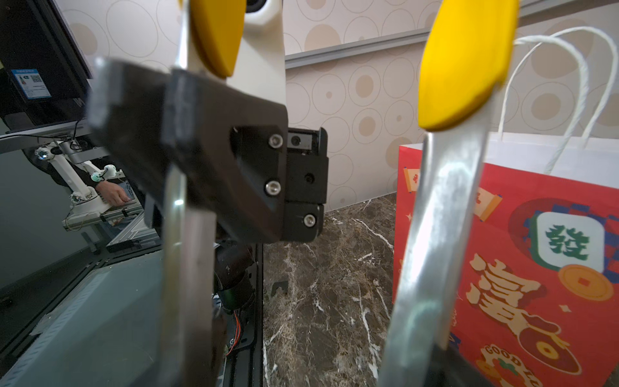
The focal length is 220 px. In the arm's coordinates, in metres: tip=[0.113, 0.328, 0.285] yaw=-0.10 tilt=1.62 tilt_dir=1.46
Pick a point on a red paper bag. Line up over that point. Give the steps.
Red paper bag: at (535, 268)
Where the gripper would land: below the image
Gap right in the image ≈ 0.189 m
Gap up in the image ≈ 0.084 m
Image right, in the arm's axes = (cos(yaw), sin(yaw)) = (cos(-0.10), sin(-0.10)) = (0.995, -0.100)
Image up, in the arm's axes = (-sin(yaw), cos(yaw)) = (0.100, 0.995)
Move = gap right * image right + gap up * image up = 0.189 * (0.995, -0.100) + 0.084 * (0.100, 0.995) = (0.196, 0.065) m
Goal = tip + move = (0.113, 0.328) + (0.196, 0.065) = (0.309, 0.393) m
Distance to move = sqrt(0.196^2 + 0.065^2) = 0.206 m
Lined up before moving (within 0.02 m)? 0.206 >= 0.02, so no
